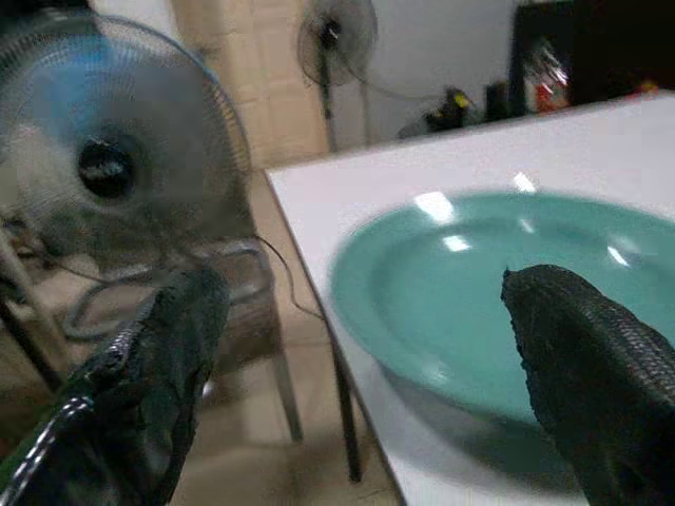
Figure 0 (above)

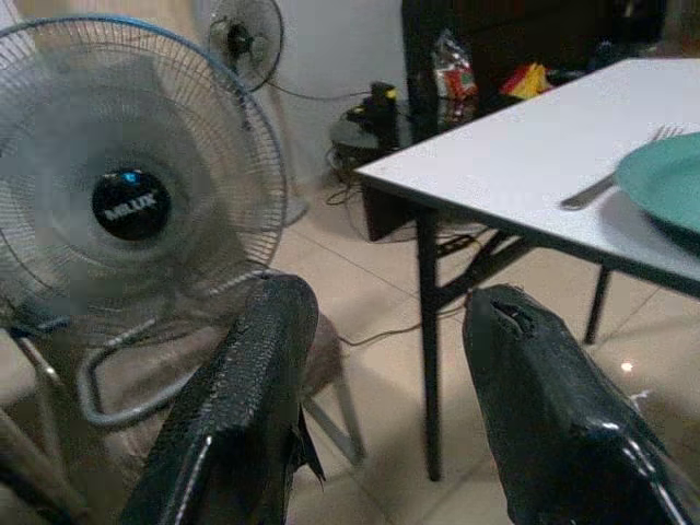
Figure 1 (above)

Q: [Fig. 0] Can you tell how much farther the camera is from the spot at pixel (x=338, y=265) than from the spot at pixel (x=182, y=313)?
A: by 19.1 centimetres
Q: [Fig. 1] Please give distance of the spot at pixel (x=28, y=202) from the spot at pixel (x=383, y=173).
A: My estimate is 43.6 centimetres.
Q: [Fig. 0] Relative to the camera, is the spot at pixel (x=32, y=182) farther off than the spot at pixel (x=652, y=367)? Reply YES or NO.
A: YES
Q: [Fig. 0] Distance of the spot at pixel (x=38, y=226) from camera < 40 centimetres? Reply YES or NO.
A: NO
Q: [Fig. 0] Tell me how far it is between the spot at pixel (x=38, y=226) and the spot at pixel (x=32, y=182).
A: Approximately 8.0 centimetres.
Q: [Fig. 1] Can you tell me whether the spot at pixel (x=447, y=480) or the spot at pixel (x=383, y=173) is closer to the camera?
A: the spot at pixel (x=383, y=173)
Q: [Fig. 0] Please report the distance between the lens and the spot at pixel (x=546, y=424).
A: 8.4 centimetres, roughly.
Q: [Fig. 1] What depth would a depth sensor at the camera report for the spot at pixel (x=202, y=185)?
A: 62.7 centimetres, roughly.
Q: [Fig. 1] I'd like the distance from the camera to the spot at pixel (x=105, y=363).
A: Depth: 68.0 centimetres.
